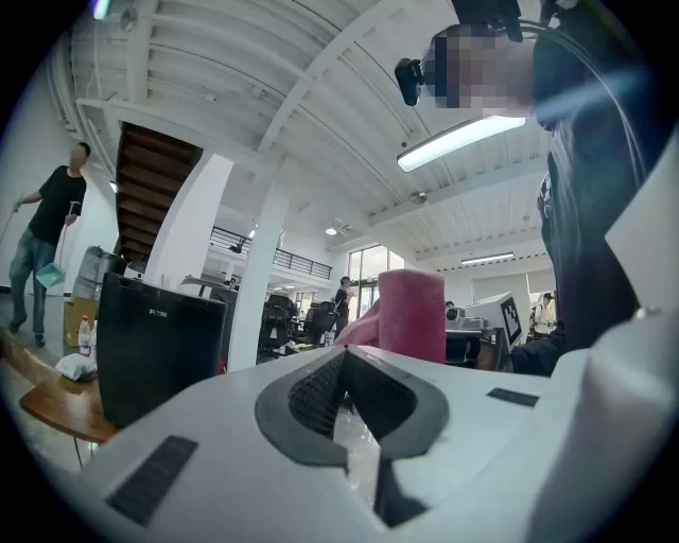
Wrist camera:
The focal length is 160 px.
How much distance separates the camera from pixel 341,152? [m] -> 1.567 meters
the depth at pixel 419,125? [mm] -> 1120 millimeters
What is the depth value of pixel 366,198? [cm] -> 227.5 centimeters
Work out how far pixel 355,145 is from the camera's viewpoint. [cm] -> 146.8 centimeters
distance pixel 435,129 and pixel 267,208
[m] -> 1.808 meters
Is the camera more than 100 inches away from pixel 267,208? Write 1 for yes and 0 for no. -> 0
